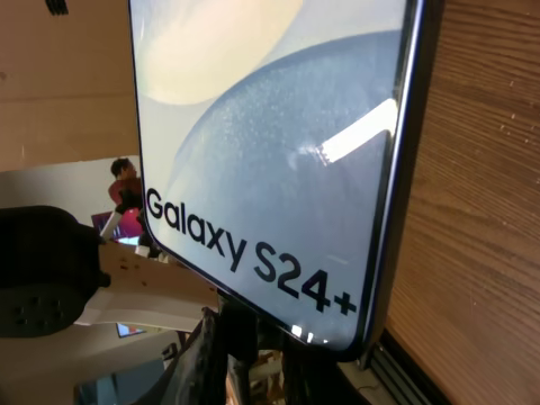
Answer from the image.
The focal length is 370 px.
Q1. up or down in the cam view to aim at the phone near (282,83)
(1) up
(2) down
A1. (1) up

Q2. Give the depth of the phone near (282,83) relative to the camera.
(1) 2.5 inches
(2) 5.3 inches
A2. (1) 2.5 inches

